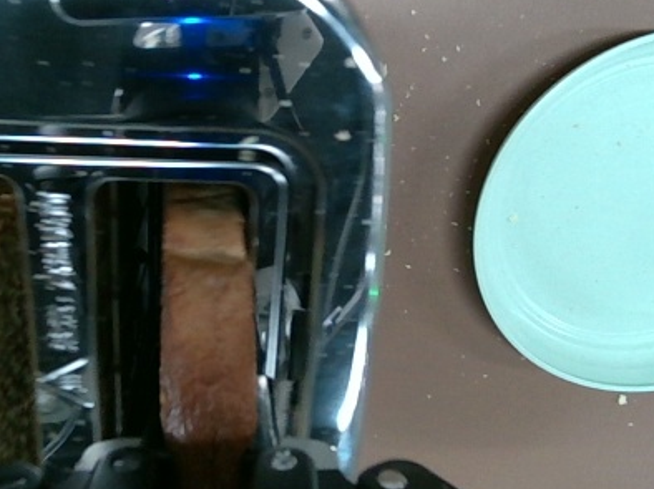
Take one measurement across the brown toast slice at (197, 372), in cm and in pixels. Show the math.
Physical size ≈ 1.9 cm
Edges: (160, 372), (256, 372)
Size in pixels = 256 − 160 = 96 px
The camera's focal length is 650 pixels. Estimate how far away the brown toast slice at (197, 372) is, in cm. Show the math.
Depth = focal length × physical size / size in pixels = 650 × 1.9 / 96 = 12.9 cm
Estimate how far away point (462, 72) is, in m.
0.32
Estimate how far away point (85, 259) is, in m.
0.14
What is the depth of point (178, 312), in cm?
13.3
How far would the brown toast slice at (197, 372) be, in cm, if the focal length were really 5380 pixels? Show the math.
Depth = focal length × physical size / size in pixels = 5380 × 1.9 / 96 = 106.5 cm
